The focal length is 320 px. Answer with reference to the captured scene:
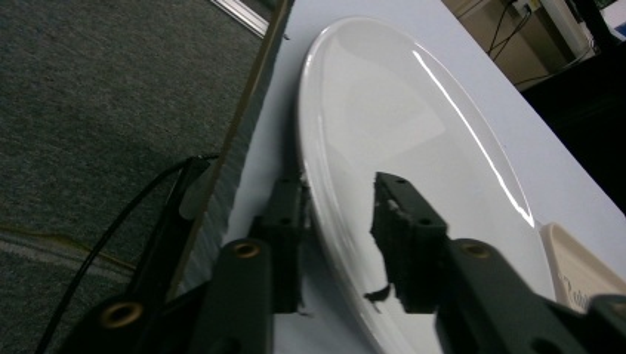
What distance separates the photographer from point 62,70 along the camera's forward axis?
689 mm

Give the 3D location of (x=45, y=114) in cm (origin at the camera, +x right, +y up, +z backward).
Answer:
(-53.4, 12.4, -63.8)

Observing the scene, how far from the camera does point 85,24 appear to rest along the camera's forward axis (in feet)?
2.492

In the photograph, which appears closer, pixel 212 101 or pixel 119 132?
pixel 119 132

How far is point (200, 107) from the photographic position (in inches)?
34.91

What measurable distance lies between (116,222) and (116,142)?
186mm

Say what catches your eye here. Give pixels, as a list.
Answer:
- plate [400,111]

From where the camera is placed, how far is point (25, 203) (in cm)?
57.0

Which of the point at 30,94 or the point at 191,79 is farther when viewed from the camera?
the point at 191,79

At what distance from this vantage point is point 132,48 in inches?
32.20

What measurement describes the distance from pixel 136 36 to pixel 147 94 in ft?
0.568

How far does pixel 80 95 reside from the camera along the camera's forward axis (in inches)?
27.29

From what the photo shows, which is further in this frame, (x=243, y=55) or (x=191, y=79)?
(x=243, y=55)

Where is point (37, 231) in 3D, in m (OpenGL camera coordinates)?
(-0.489, -0.097, -0.568)

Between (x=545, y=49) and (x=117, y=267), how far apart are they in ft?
5.777

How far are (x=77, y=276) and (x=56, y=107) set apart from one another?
347 mm

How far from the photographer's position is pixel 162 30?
2.943 ft

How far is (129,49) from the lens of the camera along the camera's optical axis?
0.809 m
